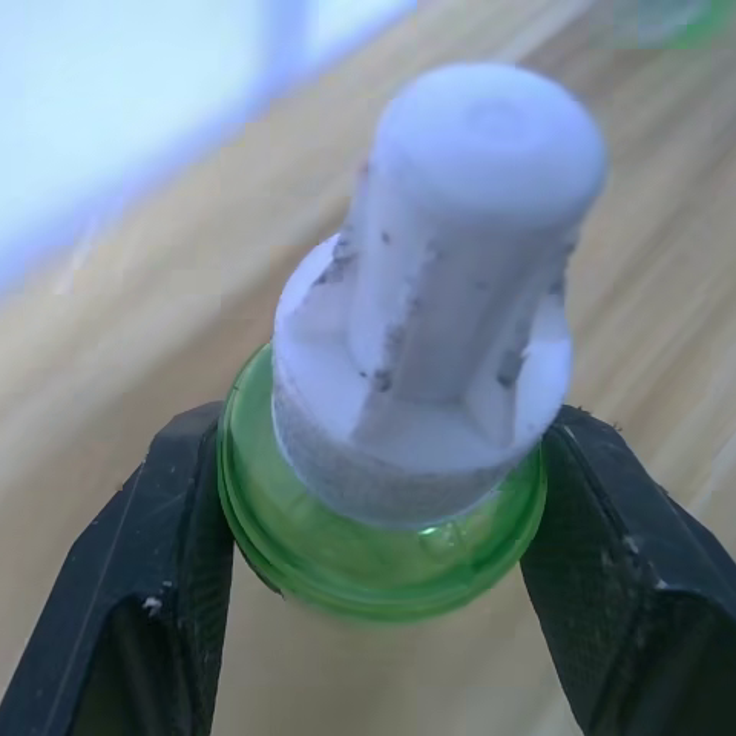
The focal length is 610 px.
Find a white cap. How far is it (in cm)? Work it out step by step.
Position in the image: (463, 387)
Edges: (296, 270), (565, 316)
Apparent size = √((565 - 296)² + (316 - 270)²) = 273 px
True size ≈ 2.7 cm
Depth = focal length × true size / apparent size = 610 × 2.7 / 273 = 6.0 cm
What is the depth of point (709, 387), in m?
0.17
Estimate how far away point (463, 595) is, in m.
0.07
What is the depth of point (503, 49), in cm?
26.0
